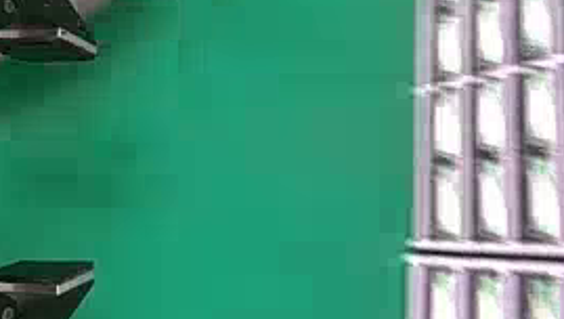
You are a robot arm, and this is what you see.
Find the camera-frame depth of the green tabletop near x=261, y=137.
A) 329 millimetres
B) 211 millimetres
A
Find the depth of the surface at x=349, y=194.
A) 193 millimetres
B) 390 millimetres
B
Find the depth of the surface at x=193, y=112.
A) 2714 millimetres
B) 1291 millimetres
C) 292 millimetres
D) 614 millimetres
C
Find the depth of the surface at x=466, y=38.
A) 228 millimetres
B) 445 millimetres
B
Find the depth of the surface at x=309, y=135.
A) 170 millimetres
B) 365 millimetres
B
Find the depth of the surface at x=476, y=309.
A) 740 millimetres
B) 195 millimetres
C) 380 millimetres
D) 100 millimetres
C
